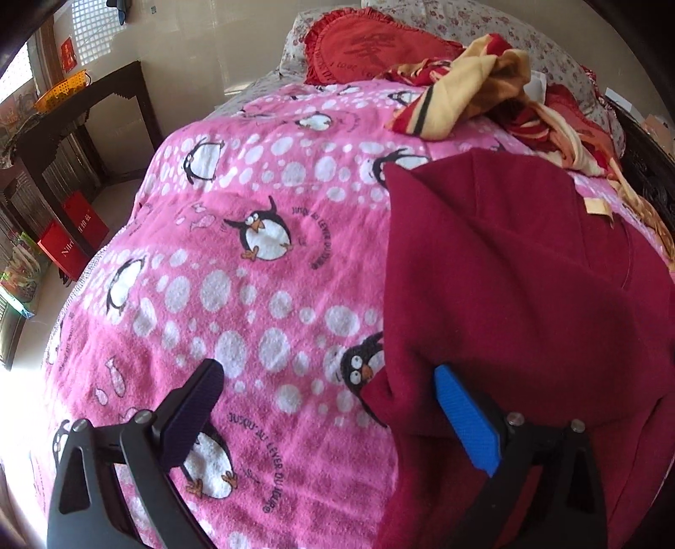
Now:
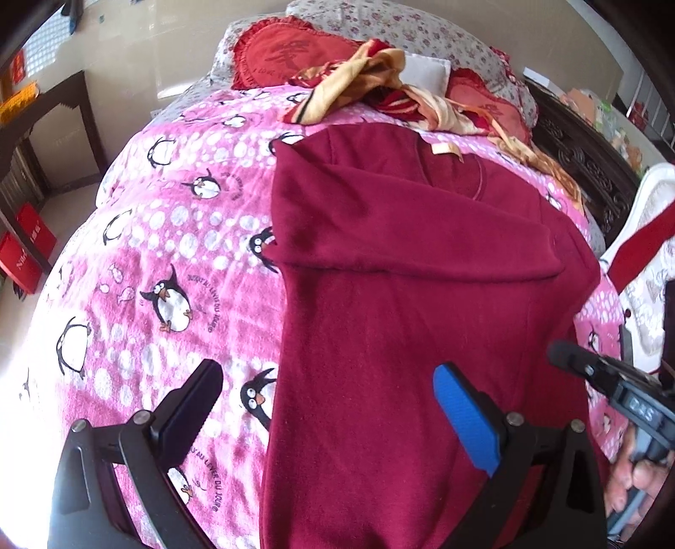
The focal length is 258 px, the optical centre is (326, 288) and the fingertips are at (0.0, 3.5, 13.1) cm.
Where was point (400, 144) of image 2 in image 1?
[561, 196]
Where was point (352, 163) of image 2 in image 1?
[505, 220]
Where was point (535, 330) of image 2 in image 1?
out of view
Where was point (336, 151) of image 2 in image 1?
[483, 196]
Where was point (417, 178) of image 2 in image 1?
[578, 254]
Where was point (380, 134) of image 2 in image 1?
[541, 177]
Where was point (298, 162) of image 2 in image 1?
[432, 209]
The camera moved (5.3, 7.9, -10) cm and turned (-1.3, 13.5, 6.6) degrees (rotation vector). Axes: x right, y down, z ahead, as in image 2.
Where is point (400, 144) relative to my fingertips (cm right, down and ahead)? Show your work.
Match in image 1: (561, 196)
Lens distortion: too large to triangulate
Depth by eye ≈ 26.7 cm
Right of the camera ≈ 8.9 cm
Down from the camera ≈ -17.4 cm
From the fingertips = (right, down, depth) - fingertips = (8.9, -17.4, 26.7) - (0.0, 3.5, 13.1) = (8.9, -20.9, 13.6) cm
Would the fingertips close on that exact spot? no
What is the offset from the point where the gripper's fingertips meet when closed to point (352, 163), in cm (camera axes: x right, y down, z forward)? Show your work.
Match in image 1: (505, 220)
Lens distortion: too large to triangulate
Depth by eye ≈ 26.7 cm
Right of the camera ≈ 2.9 cm
Down from the camera ≈ -14.2 cm
From the fingertips = (right, down, depth) - fingertips = (2.9, -14.2, 26.7) - (0.0, 3.5, 13.1) = (2.9, -17.7, 13.6) cm
Would the fingertips close on that exact spot? no
